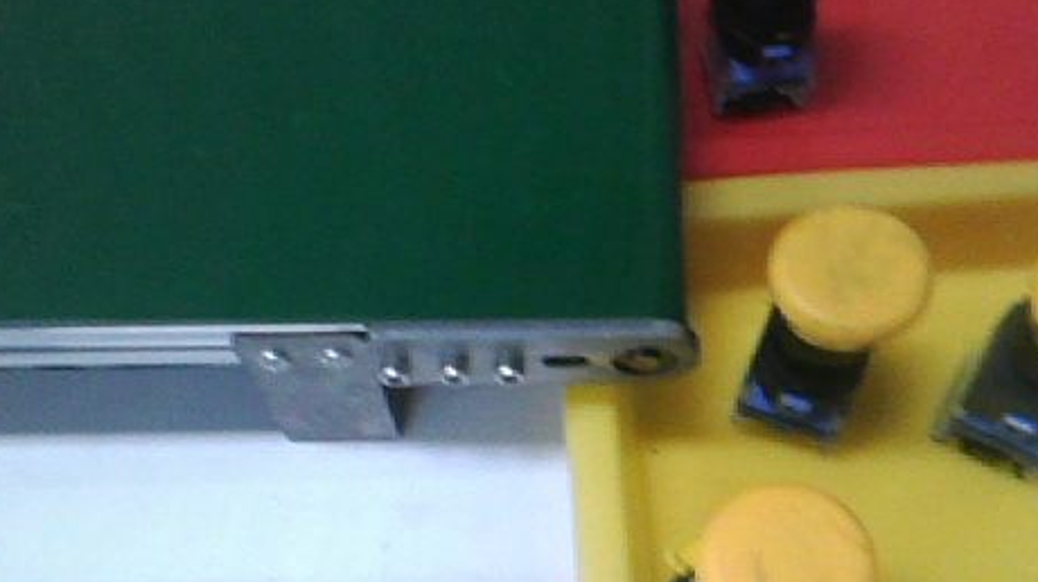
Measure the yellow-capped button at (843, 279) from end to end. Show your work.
Real size: about 3.7 cm
Opposite edges: (768, 279), (930, 279)
Apparent size = 930 - 768 = 162 px
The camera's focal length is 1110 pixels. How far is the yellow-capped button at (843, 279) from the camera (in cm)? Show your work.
Depth = focal length * real size / apparent size = 1110 * 3.7 / 162 = 25.4 cm
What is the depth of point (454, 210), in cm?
28.1
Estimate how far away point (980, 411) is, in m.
0.299
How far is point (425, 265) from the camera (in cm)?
27.5
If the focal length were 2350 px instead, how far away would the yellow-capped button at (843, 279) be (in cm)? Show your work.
Depth = focal length * real size / apparent size = 2350 * 3.7 / 162 = 53.7 cm
